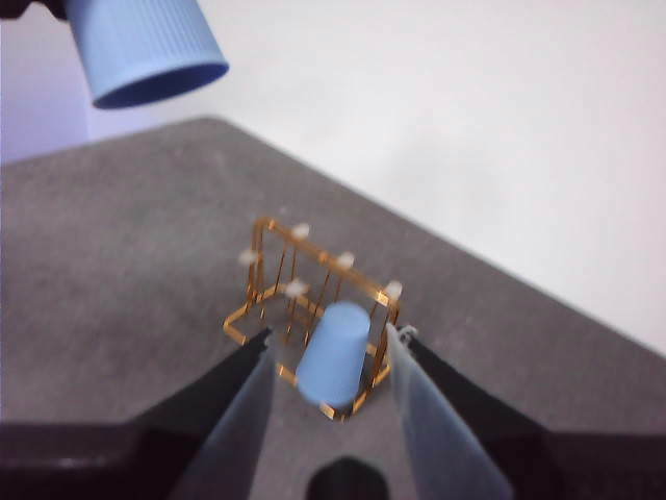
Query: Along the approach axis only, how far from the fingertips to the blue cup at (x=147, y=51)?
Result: Roughly 5.8 in.
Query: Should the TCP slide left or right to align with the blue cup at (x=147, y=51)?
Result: For the blue cup at (x=147, y=51), it's left.
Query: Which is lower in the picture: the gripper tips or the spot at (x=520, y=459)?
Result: In the picture, the spot at (x=520, y=459) appears lower than the gripper tips.
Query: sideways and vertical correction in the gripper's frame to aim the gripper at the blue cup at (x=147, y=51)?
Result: Move 3.9 in left and 3.1 in up.
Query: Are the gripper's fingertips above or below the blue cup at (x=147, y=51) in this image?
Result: In the image, the gripper's fingertips are below the blue cup at (x=147, y=51).
